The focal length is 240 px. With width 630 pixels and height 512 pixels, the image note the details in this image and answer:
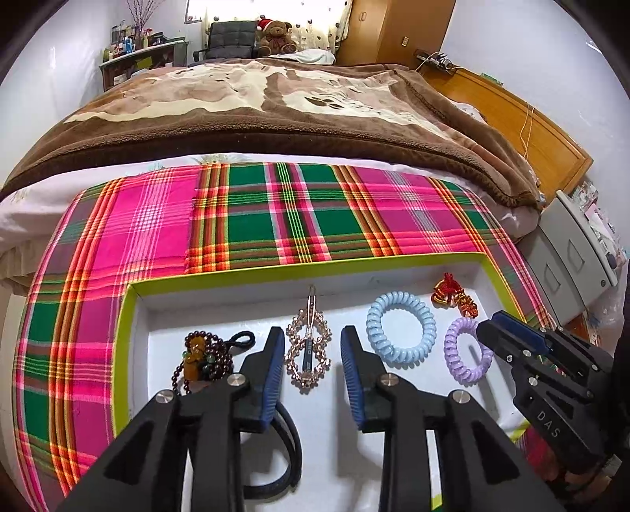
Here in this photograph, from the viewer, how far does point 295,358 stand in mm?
134

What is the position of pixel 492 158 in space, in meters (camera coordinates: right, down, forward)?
(0.587, -0.367, 0.557)

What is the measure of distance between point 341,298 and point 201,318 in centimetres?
9.1

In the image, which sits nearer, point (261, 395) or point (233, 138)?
point (261, 395)

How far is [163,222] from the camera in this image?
175 mm

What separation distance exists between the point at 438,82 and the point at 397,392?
1.967m

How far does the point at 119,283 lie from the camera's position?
0.451 ft

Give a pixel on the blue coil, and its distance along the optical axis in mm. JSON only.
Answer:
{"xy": [402, 333], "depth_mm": 155}

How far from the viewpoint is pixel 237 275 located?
129 millimetres

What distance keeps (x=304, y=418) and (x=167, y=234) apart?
166mm

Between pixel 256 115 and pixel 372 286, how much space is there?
0.453m

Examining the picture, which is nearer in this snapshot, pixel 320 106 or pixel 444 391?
pixel 444 391

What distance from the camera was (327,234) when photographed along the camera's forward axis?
0.198 m

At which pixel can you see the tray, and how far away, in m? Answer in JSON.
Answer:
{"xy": [299, 269], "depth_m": 0.138}

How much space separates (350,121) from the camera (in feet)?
1.629

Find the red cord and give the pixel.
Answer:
[455,299]

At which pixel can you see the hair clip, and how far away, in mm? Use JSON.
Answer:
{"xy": [309, 347], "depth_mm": 136}

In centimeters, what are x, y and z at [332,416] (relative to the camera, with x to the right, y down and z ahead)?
(1.2, 8.1, 11.8)

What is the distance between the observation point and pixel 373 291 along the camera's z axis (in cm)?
16.5

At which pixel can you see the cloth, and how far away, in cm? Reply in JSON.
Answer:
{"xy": [252, 221], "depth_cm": 19.2}

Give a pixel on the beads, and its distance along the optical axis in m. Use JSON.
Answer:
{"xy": [201, 357], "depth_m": 0.104}

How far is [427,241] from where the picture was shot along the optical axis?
0.719 ft

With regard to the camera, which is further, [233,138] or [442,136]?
[442,136]
